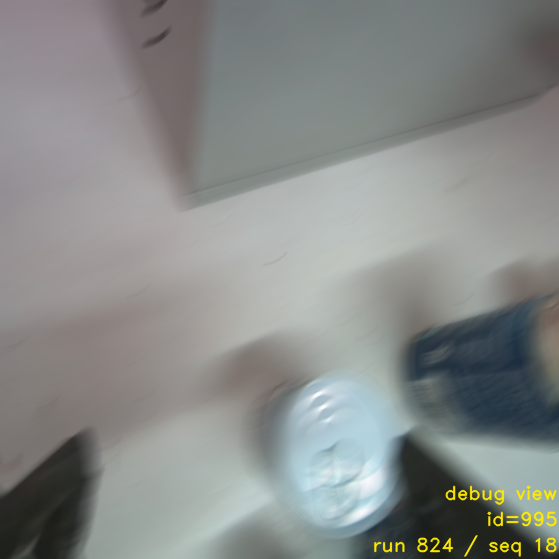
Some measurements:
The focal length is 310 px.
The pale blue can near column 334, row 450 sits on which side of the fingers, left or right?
Right.

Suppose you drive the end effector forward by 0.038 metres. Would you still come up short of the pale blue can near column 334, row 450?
Yes.

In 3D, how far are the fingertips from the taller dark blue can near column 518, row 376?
Around 0.175 metres.

